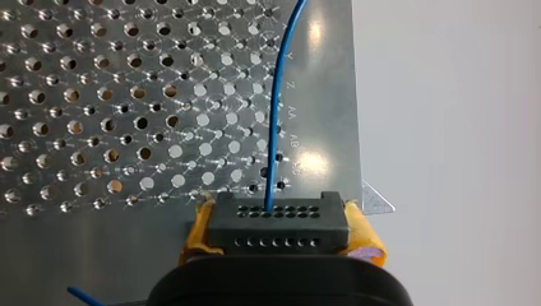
What distance is the spot at column 37, row 264 from the camera at? Use a full sentence.

The spot at column 37, row 264 has a depth from the camera of 0.244 metres.

Is it the spot at column 160, row 72 or the spot at column 435, row 264 that's closer to the camera? Use a full sentence.

Of the spot at column 160, row 72 and the spot at column 435, row 264, the camera is closer to the spot at column 160, row 72.

how far the spot at column 258, row 135 from the spot at column 37, row 264
Use a full sentence.

The real-world distance between the spot at column 258, row 135 and the spot at column 37, row 264 is approximately 0.164 metres.

How far into the scene is the spot at column 371, row 216, counting from the camera? Use a full sentence.

The spot at column 371, row 216 is at a depth of 0.309 metres.

How far away does the spot at column 456, row 254 sit from the point where this was shot? Use a full sentence.

The spot at column 456, row 254 appears at a camera distance of 0.336 metres.

What's the camera depth reading for the spot at column 258, row 135? Use a full sentence.

The spot at column 258, row 135 sits 0.267 metres from the camera.

